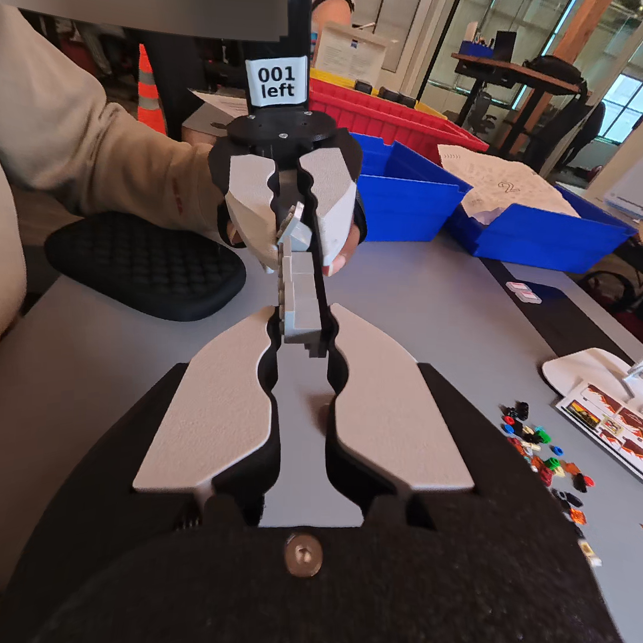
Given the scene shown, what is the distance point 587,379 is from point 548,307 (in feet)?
0.52

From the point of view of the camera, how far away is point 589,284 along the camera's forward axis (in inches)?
76.02

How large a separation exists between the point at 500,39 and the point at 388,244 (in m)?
3.65

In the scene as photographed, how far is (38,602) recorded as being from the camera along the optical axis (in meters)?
0.04

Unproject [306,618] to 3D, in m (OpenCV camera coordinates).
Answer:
(-0.002, 0.040, 0.042)

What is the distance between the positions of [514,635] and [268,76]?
270 mm

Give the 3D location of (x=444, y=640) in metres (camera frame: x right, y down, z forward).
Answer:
(0.016, 0.041, 0.041)

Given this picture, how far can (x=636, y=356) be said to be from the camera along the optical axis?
1.556ft

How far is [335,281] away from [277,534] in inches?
14.43

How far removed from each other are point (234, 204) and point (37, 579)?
0.508 feet

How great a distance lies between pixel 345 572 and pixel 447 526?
0.070 feet

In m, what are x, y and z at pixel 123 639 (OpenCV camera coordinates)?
(-0.026, 0.041, 0.039)

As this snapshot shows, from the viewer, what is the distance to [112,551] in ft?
0.17

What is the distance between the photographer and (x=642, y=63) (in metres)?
4.64

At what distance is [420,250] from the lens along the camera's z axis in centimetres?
54.3

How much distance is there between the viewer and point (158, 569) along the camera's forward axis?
1.80 inches

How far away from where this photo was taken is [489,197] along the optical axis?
1.999 feet

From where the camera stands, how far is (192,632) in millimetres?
40
